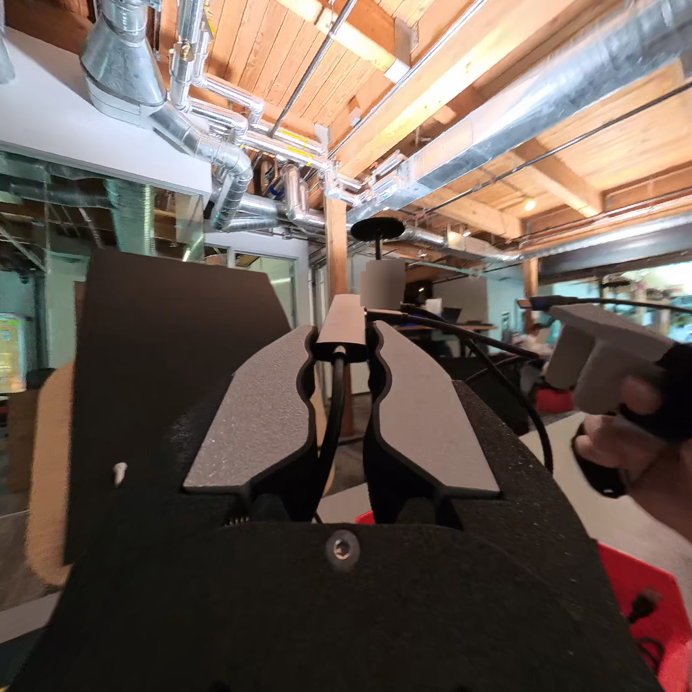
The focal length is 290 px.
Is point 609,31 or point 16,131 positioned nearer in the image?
point 609,31

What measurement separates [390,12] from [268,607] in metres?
3.24

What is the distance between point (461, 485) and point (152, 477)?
67mm

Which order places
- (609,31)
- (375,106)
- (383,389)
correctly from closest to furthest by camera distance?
(383,389) → (609,31) → (375,106)

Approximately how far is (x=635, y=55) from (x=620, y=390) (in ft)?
8.44

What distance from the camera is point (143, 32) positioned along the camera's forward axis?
5.493ft

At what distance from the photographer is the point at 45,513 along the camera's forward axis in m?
0.29

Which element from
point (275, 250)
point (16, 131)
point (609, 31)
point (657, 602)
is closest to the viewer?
point (657, 602)

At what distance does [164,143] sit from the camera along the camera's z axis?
91.92 inches

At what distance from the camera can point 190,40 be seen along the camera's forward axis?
163.9 cm

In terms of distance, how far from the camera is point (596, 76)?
1.70 meters

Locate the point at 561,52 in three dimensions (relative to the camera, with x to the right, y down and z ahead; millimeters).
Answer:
(1298, -1769, 1749)

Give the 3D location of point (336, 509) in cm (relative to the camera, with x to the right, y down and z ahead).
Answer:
(-2.0, 34.9, 62.1)

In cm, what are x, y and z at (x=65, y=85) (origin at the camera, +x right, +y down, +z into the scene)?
(-194.3, -180.1, 200.7)

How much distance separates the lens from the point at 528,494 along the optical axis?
6.2cm

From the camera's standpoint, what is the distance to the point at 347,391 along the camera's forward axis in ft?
11.31

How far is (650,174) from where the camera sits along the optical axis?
426.9 cm

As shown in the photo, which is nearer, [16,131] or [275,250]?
[16,131]

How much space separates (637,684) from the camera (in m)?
0.04

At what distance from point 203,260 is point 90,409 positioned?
325.8 centimetres

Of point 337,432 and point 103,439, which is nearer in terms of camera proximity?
point 337,432

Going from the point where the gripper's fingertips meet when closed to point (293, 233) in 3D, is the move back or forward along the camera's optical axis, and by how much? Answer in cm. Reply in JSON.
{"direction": "forward", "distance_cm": 411.8}

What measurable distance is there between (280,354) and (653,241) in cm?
687.0

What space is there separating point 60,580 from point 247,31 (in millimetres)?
3280

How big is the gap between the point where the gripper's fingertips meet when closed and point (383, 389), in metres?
0.06

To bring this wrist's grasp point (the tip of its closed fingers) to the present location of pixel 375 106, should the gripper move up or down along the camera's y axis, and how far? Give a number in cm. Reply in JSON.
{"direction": "up", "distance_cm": 205.5}

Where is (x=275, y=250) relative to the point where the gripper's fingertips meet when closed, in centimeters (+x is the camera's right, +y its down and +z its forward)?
(-102.2, -138.3, 409.3)
